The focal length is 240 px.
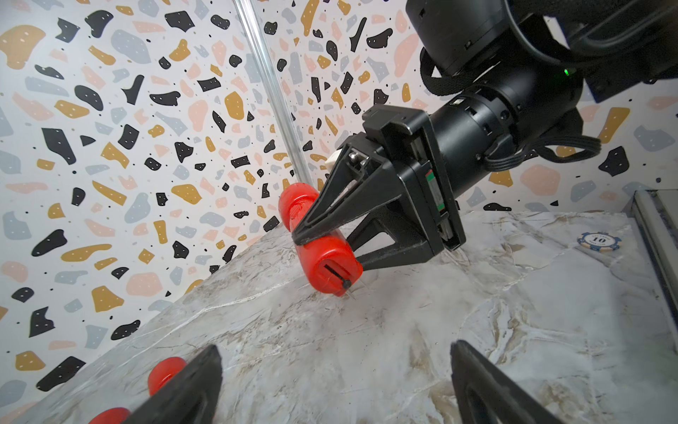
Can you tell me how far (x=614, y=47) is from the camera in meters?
0.109

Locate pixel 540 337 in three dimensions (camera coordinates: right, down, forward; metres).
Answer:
(0.211, 0.113, 0.244)

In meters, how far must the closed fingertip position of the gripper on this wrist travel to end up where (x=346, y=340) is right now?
0.236

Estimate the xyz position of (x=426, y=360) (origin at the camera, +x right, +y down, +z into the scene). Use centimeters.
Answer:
(10.0, 14.3, 25.8)

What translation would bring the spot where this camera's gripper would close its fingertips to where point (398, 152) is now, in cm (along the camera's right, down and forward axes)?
(3.8, -8.9, 4.8)

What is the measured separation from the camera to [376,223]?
0.202 meters

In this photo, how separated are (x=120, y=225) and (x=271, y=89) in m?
0.497

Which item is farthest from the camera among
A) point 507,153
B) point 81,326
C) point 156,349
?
point 81,326

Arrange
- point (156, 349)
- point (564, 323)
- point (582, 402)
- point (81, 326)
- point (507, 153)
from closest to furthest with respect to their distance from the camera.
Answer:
point (507, 153), point (582, 402), point (564, 323), point (156, 349), point (81, 326)

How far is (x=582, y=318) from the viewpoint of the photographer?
9.71 inches

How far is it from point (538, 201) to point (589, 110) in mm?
159

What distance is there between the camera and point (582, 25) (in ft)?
0.387

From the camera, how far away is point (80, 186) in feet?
1.441

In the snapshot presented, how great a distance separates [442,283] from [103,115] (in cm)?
67.4

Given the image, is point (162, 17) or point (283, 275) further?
point (162, 17)

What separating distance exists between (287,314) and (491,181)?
47.5 centimetres

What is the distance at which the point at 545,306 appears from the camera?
0.881 feet

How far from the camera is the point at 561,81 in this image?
143mm

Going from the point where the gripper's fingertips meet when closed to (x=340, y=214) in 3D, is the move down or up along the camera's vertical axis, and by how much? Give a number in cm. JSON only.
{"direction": "up", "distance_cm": 5.4}

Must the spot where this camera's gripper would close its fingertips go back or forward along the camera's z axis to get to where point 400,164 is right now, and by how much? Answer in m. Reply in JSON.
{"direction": "forward", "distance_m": 0.045}

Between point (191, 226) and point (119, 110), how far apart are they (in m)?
0.259

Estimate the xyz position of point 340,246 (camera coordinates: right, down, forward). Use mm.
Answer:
(3, 16, 153)

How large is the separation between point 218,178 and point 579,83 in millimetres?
658

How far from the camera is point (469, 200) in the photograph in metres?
0.534

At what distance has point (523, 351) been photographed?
237mm

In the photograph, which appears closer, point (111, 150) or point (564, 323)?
point (564, 323)

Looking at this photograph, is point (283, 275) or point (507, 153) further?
point (283, 275)
